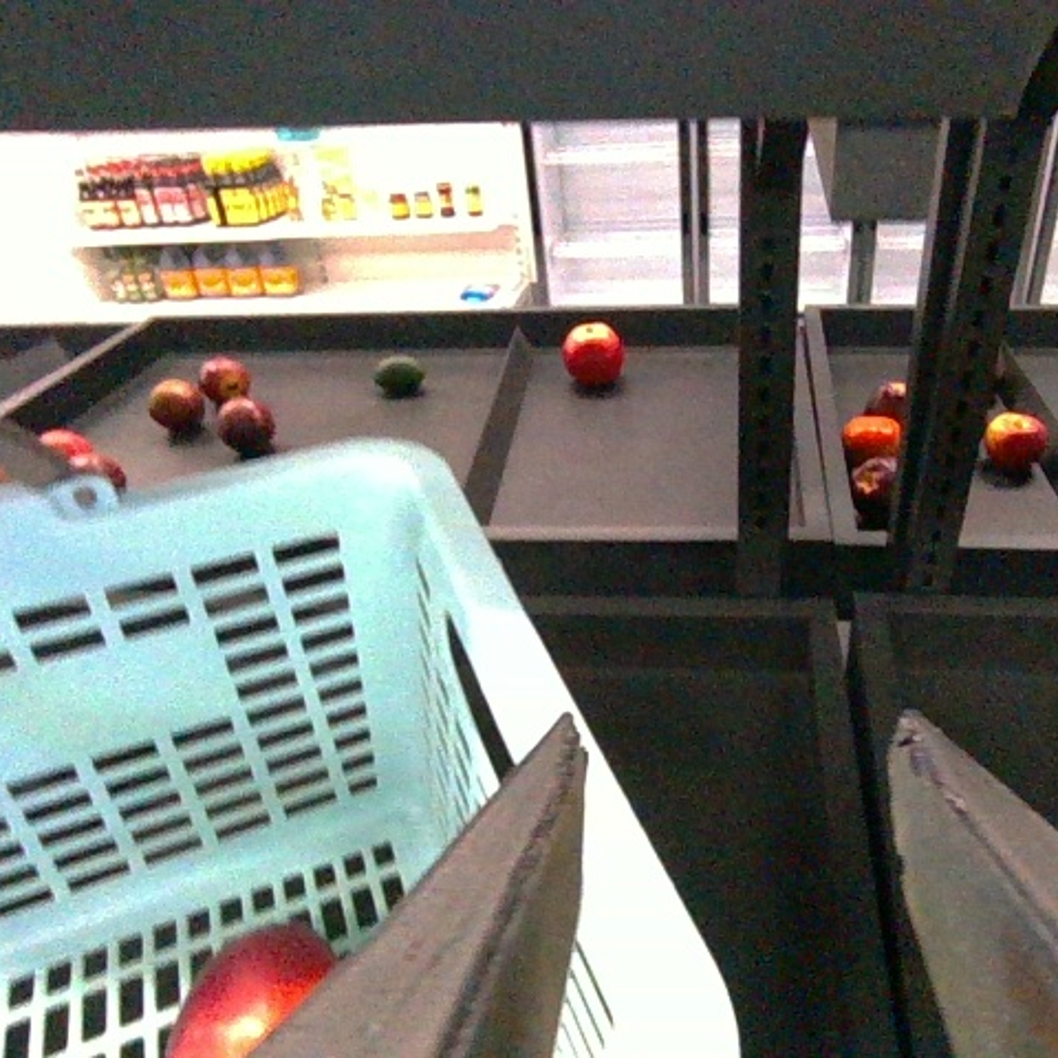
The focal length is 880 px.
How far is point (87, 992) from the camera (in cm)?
38.0
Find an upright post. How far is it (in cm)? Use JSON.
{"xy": [772, 329], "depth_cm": 69.6}
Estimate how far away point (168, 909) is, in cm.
39.8
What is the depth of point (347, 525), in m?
0.355
